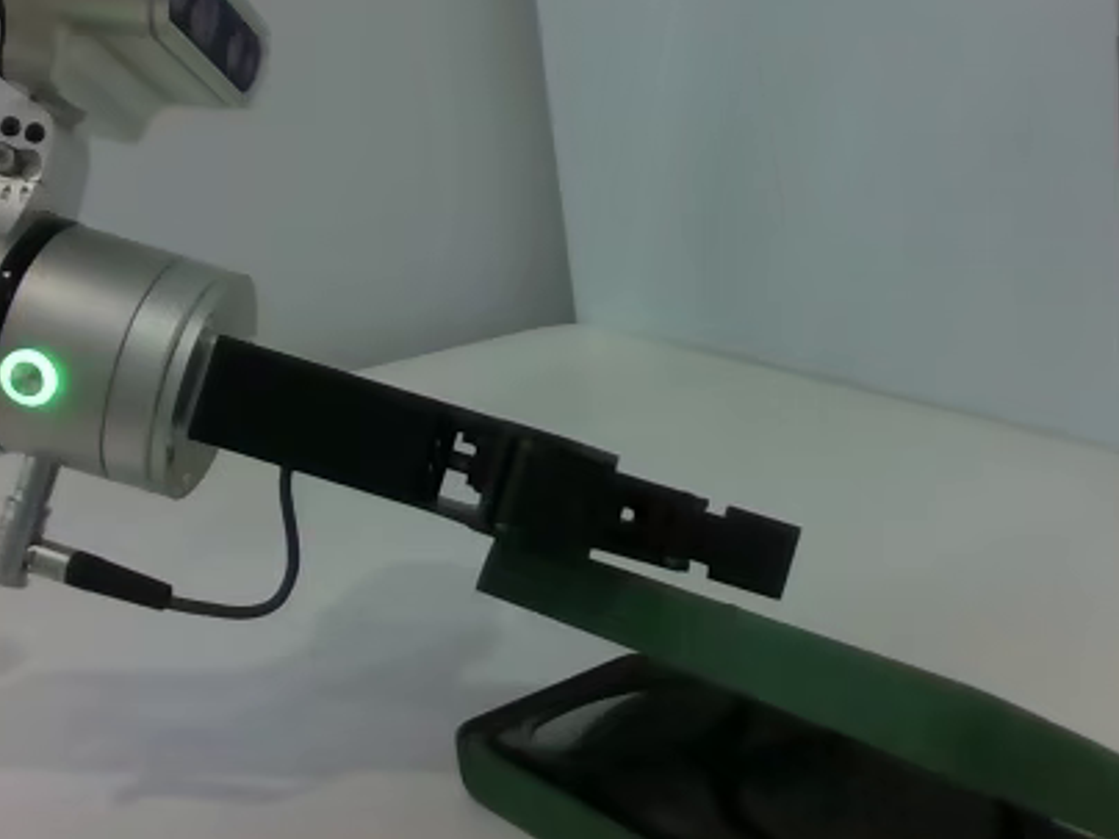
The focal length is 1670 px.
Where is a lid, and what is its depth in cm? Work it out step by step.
Location: (954, 732)
Endpoints: (804, 717), (835, 640)
Span in the image = √((835 − 804)² + (717 − 640)²) = 83 px
True span ≈ 1.8 cm
Distance = focal length × true span / span in the image = 1670 × 1.8 / 83 = 36.2 cm
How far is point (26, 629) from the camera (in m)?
0.58
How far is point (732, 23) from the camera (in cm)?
78.9
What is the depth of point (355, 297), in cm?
91.9
